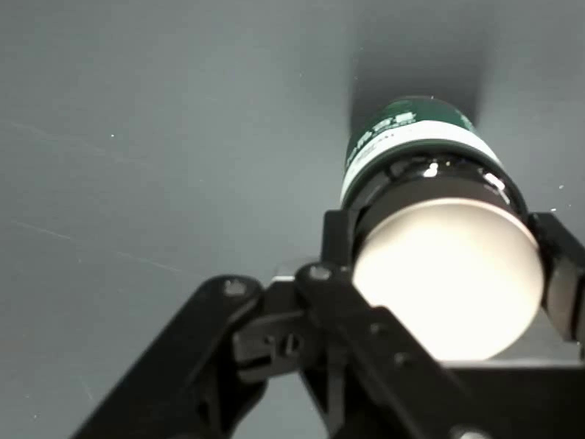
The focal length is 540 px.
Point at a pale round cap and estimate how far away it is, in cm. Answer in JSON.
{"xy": [447, 267], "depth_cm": 14.7}
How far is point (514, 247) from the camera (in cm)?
14.4
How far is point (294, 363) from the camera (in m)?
0.12
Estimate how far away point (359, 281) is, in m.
0.15
